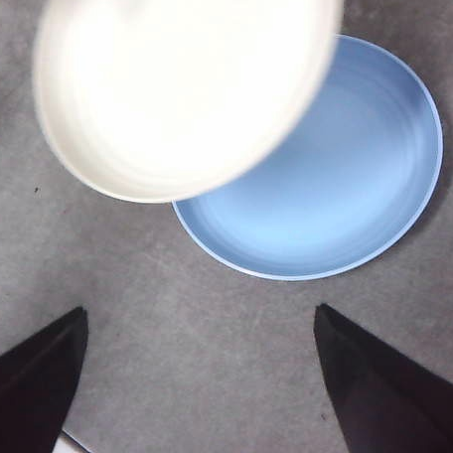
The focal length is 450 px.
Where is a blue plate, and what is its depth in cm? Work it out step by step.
Position in the image: (350, 179)
Edges: (237, 269), (422, 84)
Apparent span = √((422 - 237)² + (269 - 84)²) = 262 px
True span ≈ 18.2 cm
Depth = focal length · true span / apparent span = 450 · 18.2 / 262 = 31.3 cm
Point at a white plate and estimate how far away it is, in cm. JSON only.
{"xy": [174, 79], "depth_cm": 27.8}
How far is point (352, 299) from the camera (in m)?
0.31
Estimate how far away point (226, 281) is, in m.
0.34
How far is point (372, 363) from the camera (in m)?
0.09
